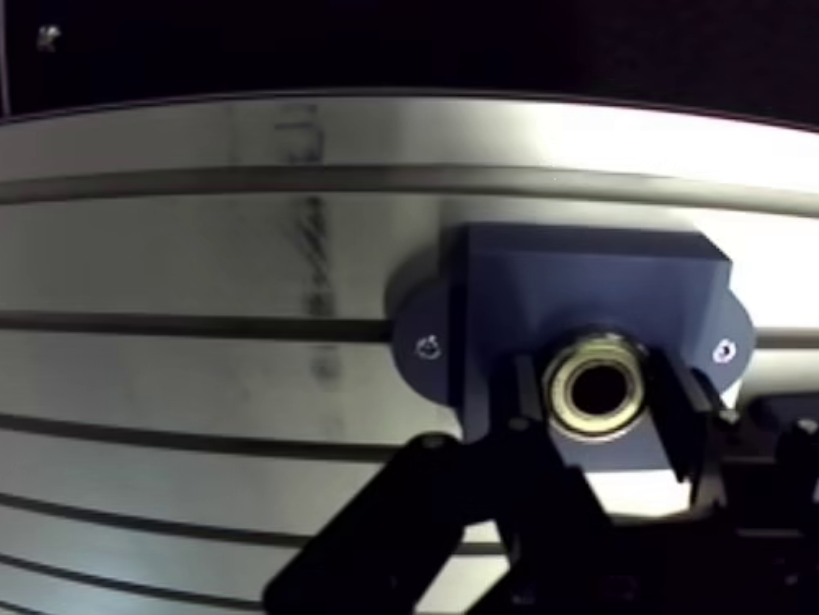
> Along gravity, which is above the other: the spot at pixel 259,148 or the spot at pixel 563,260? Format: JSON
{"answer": "spot at pixel 563,260"}
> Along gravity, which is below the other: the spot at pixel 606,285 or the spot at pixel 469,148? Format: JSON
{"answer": "spot at pixel 469,148"}
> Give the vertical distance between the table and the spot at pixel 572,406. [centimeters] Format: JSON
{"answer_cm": 3.3}
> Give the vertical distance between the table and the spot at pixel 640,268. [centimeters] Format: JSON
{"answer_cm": 2.3}
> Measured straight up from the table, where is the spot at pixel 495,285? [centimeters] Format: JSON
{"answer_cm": 2.5}
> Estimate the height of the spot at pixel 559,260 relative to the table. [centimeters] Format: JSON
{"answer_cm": 2.4}
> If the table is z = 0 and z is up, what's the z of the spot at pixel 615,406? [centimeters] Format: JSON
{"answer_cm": 3.3}
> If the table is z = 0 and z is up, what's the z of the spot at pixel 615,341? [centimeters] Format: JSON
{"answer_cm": 3.0}
